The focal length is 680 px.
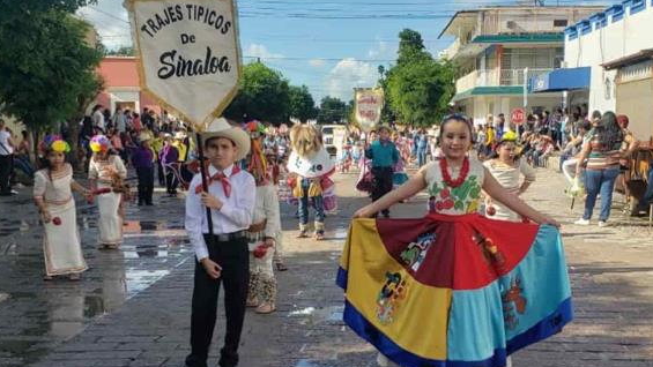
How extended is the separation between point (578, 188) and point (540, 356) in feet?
28.7

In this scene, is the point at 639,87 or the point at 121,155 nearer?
the point at 639,87

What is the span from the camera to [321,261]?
27.9 ft

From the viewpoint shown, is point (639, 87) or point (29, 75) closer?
point (639, 87)

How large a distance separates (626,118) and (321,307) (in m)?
8.03

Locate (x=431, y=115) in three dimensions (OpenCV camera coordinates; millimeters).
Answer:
(8096, -5189, 51638)

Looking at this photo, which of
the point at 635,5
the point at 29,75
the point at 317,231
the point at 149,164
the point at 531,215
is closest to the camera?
the point at 531,215

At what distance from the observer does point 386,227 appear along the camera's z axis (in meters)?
4.37

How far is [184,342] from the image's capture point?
541 cm

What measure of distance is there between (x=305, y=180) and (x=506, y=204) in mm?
5935

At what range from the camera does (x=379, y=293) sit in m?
4.35

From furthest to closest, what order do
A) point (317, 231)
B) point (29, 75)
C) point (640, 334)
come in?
point (29, 75), point (317, 231), point (640, 334)

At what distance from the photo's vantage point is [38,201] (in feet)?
25.4

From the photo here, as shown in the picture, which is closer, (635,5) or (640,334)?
(640,334)

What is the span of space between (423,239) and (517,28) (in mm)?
49298

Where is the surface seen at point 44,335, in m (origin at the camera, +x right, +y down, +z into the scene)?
(-2.30, 1.24, 5.71)

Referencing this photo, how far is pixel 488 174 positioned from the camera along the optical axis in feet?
14.3

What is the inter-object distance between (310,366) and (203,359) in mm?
735

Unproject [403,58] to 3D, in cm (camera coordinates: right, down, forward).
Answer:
(734, -1182, 6355)

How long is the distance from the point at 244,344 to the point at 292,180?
5.18 meters

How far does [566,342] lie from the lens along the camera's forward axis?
17.0 ft

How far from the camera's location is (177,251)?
9391 millimetres

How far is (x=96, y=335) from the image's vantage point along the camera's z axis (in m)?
5.67
